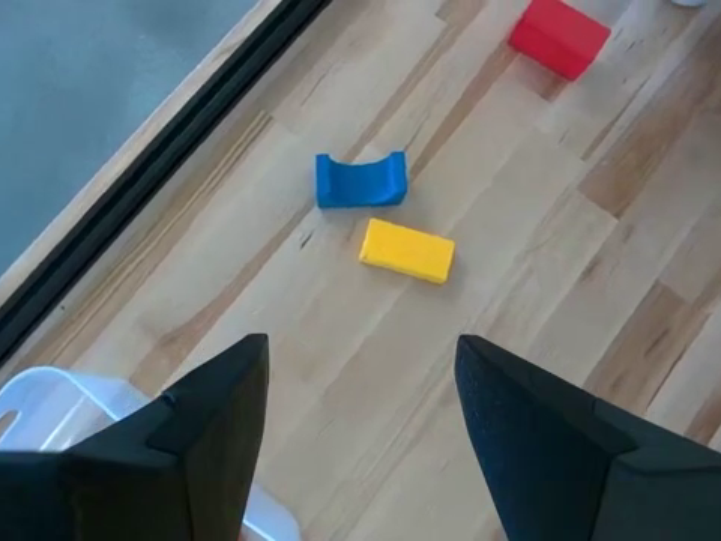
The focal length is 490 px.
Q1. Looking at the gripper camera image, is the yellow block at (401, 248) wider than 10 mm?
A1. Yes.

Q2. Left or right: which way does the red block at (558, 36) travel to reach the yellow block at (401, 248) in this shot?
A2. Left.

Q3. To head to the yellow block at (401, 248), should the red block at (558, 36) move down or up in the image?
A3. Down.

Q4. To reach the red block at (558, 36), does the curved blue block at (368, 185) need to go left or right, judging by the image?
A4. Right.

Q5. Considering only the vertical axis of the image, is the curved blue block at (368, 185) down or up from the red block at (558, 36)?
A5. Down.

